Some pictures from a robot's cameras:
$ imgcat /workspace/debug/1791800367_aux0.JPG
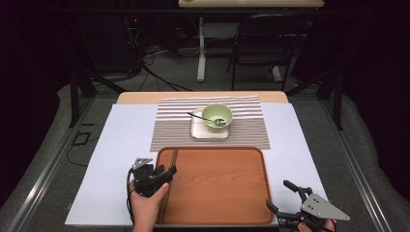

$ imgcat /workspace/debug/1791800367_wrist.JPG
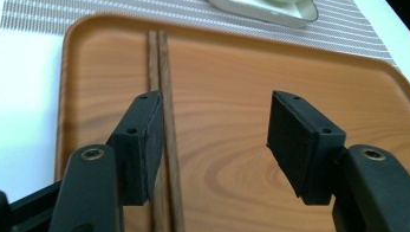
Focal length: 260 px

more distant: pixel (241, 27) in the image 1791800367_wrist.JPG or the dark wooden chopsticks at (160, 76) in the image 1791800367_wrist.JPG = pixel (241, 27) in the image 1791800367_wrist.JPG
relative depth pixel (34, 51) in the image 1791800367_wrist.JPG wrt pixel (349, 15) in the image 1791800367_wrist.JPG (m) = -0.224
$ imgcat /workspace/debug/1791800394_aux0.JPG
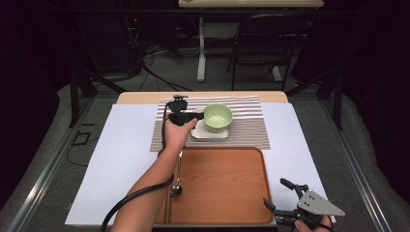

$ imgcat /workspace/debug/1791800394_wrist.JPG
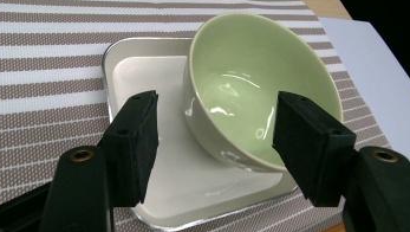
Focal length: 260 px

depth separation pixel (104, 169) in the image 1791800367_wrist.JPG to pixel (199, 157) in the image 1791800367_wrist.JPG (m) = 0.092
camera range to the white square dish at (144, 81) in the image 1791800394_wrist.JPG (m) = 0.213
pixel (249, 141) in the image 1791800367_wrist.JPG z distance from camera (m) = 0.181
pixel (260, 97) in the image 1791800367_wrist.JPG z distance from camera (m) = 0.208
